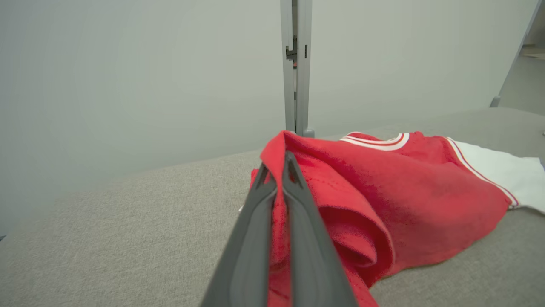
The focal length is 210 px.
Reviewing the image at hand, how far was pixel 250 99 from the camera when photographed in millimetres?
594

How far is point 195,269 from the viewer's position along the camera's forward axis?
19.1 centimetres

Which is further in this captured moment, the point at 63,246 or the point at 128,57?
the point at 128,57

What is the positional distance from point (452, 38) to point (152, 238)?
99.3 cm

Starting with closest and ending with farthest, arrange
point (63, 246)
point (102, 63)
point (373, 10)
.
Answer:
point (63, 246), point (102, 63), point (373, 10)

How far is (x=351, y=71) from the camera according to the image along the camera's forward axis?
0.641m

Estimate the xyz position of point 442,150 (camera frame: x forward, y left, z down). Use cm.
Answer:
(31.0, -25.6, 0.7)

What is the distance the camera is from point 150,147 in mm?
577

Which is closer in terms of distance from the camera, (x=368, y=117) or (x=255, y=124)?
(x=255, y=124)

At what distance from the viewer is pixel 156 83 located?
50.2 cm

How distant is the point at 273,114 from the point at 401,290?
533 millimetres

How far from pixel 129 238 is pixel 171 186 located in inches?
3.50

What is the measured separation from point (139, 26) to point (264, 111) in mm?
361

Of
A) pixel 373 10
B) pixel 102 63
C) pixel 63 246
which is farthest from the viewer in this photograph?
pixel 373 10

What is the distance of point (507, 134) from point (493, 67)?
721 mm

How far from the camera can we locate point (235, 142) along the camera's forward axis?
0.646 metres

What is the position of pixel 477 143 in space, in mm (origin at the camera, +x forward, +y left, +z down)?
(338, -343, -5)

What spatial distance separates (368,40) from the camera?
608mm

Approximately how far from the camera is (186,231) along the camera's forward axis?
0.748 ft

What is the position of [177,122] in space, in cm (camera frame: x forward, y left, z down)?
(56.5, 26.4, -6.5)

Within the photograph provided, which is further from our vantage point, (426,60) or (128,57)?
(426,60)

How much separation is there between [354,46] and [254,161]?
48.7 cm

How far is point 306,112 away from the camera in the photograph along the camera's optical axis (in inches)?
26.49
